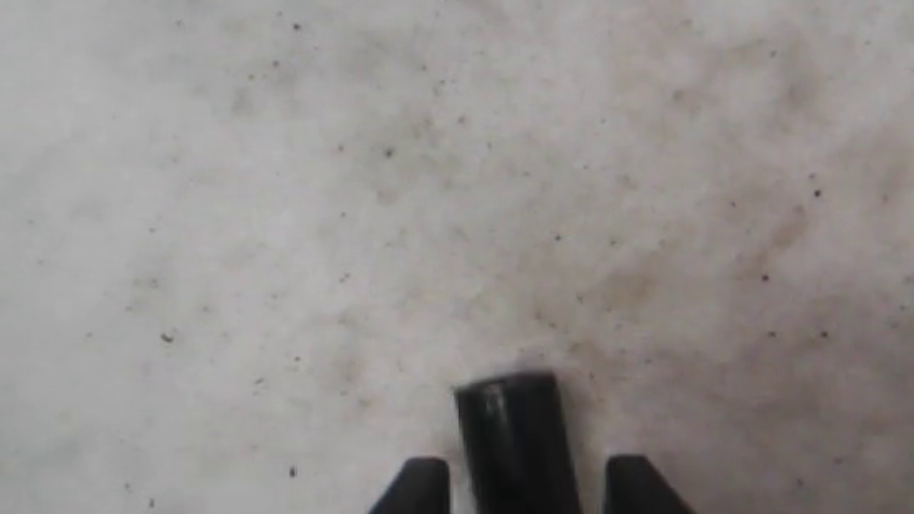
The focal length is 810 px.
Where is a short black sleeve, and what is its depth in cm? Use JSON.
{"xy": [521, 480], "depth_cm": 13.3}
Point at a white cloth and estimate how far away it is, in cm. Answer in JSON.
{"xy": [495, 132], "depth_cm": 14.4}
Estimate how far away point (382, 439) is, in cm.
14.8
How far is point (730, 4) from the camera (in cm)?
14.0
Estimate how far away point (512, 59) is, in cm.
14.3
